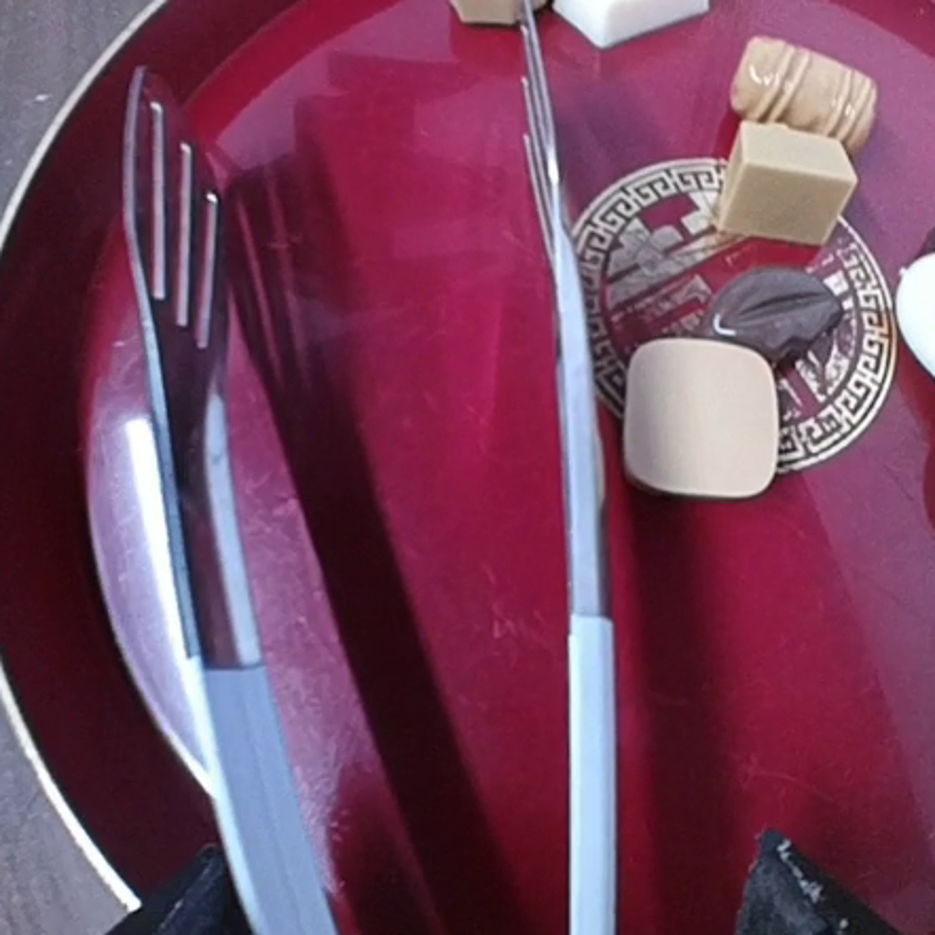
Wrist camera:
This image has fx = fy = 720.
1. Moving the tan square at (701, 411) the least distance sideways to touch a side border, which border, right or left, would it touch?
right
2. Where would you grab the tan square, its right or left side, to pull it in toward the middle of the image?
left
